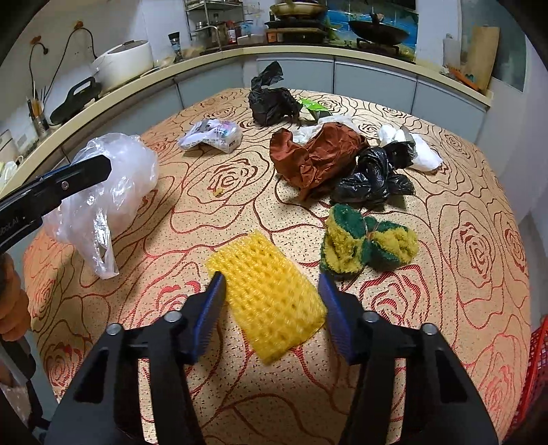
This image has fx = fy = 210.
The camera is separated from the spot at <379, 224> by 0.127 m.
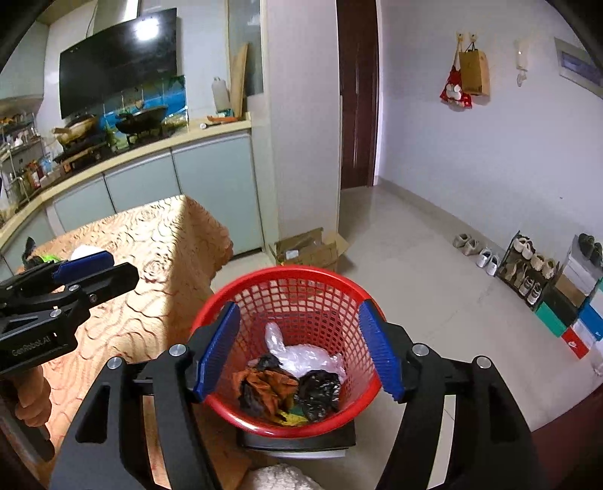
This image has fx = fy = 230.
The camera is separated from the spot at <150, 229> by 0.386 m.
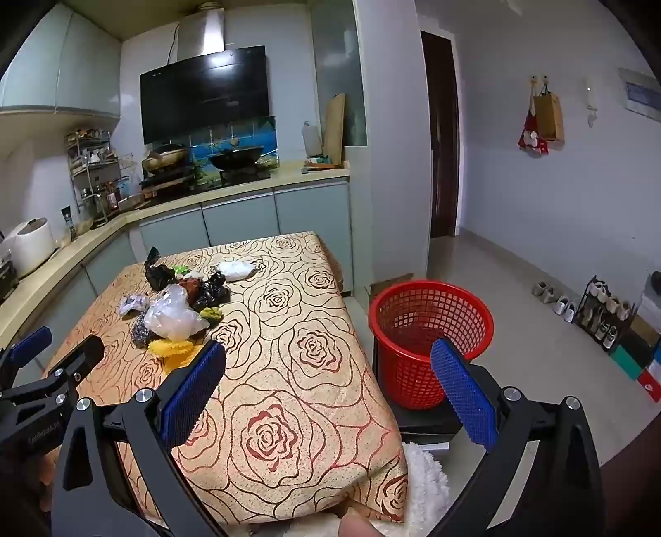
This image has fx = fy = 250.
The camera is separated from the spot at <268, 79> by 1.301 m.
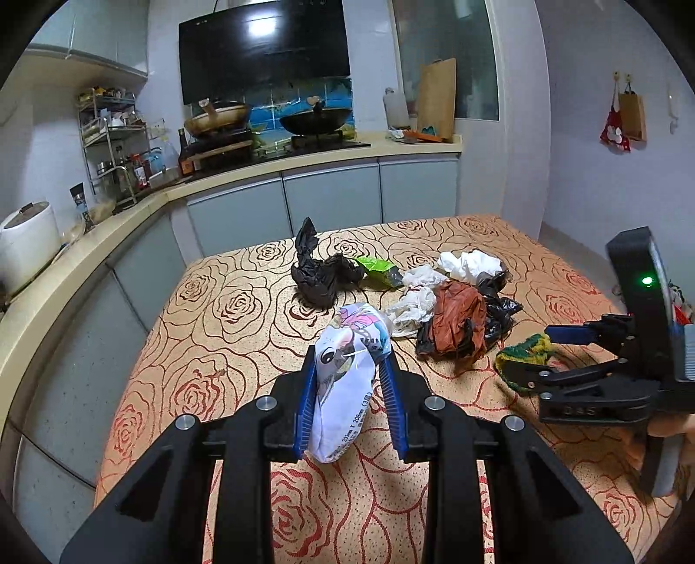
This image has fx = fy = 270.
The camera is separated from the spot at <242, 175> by 0.816 m.
